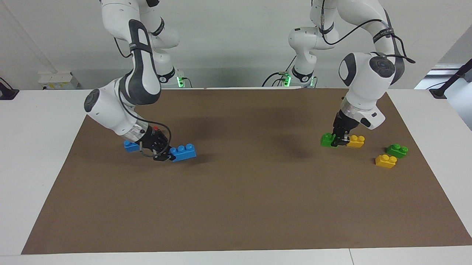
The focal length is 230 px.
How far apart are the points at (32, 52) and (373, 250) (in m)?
2.40
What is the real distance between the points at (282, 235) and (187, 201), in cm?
37.6
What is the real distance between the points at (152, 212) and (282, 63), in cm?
153.4
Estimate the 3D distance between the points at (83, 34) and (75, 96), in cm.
69.7
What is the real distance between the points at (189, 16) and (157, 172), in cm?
113.1
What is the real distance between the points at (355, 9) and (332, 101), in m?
0.55
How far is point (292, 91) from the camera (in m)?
1.24
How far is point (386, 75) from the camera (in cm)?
58.6
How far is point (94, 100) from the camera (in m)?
0.61
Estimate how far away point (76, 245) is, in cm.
78.3
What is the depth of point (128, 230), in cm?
81.6
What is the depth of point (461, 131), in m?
1.12
